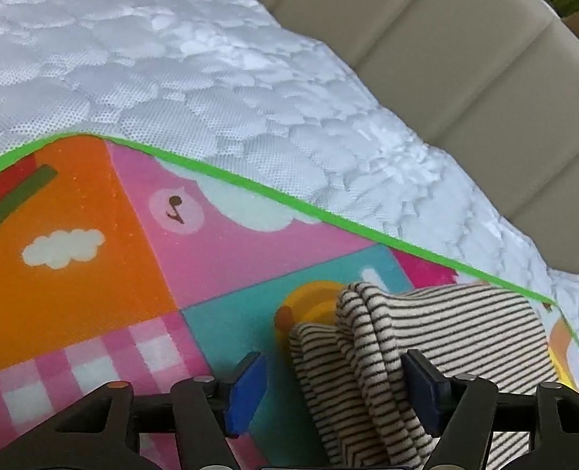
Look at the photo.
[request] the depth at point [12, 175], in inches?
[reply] About 6.0 in.
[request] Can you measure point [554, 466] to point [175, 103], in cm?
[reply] About 30.5 cm.
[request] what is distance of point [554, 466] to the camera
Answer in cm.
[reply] About 4.8 cm.
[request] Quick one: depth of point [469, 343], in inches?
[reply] About 5.5 in.
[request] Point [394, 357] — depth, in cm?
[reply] About 13.2 cm.
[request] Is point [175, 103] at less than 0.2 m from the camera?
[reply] Nope.
